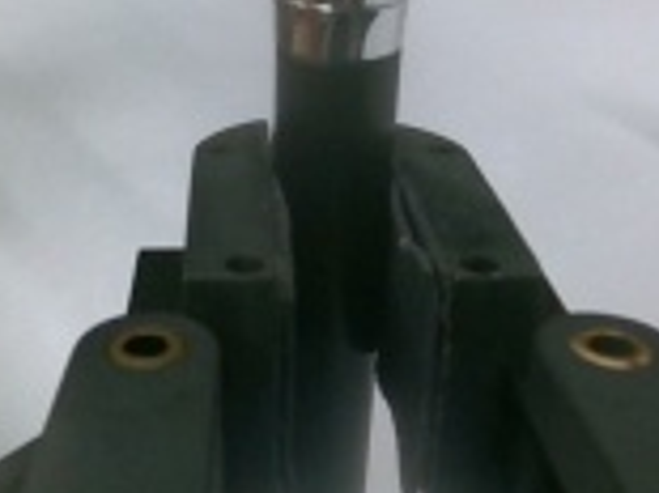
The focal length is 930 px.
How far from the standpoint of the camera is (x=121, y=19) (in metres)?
0.400

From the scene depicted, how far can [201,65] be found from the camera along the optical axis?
0.364 meters

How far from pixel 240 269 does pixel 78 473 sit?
0.021 m

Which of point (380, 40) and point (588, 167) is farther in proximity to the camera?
point (588, 167)

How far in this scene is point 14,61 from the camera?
0.382 m

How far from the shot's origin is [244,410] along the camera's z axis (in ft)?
0.241

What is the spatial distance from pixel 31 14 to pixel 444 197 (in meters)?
0.380

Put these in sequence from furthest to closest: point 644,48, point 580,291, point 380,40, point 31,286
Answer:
point 644,48
point 31,286
point 580,291
point 380,40

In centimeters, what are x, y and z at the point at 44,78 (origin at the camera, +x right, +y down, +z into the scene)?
(-11.8, -7.0, 36.9)

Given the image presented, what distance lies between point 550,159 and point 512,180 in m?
0.016

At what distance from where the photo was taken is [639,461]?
5.8cm

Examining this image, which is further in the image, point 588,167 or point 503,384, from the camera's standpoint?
point 588,167

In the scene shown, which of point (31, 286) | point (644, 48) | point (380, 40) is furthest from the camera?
point (644, 48)

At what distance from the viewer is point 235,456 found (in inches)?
2.97

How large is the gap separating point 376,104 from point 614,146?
241 millimetres

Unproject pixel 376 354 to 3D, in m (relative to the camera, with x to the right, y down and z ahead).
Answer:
(0.004, 0.010, 0.091)

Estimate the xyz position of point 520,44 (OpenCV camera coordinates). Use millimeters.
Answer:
(72, -77, 353)

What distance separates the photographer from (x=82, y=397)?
0.060 m

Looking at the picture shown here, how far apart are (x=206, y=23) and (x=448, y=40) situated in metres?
0.105

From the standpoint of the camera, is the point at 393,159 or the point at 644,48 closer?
the point at 393,159

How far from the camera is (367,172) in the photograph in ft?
0.260

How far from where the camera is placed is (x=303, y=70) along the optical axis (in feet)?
0.243
